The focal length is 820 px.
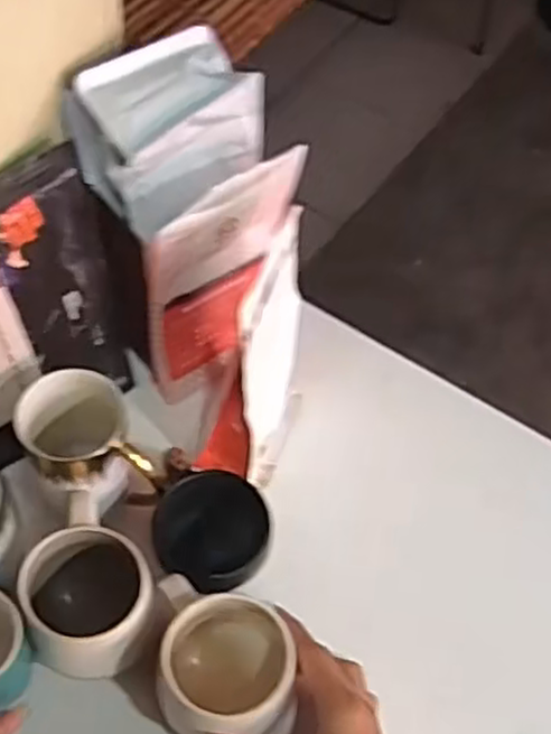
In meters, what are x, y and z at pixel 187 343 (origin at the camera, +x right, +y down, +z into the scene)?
(-0.068, -0.015, 0.629)

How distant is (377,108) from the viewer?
2.175 metres

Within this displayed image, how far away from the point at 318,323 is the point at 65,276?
218mm

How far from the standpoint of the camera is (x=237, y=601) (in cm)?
49.6

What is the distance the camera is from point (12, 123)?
0.500 metres

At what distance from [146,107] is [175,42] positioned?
0.050m

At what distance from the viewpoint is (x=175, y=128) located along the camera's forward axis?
1.704 feet

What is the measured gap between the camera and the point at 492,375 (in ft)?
6.197

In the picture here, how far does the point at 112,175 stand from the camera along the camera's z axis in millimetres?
544

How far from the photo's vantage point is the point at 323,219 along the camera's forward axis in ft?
7.124

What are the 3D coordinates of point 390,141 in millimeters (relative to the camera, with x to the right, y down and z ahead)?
(270, -534, 2181)

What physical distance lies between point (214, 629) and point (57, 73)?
1.180 feet

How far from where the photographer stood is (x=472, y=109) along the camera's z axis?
2.203 m

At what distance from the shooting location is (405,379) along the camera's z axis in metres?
0.686

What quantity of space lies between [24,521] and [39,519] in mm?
11

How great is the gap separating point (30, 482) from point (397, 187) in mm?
1498

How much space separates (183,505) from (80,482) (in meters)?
0.089

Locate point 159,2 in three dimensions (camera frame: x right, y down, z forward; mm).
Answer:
(-235, -691, 1721)
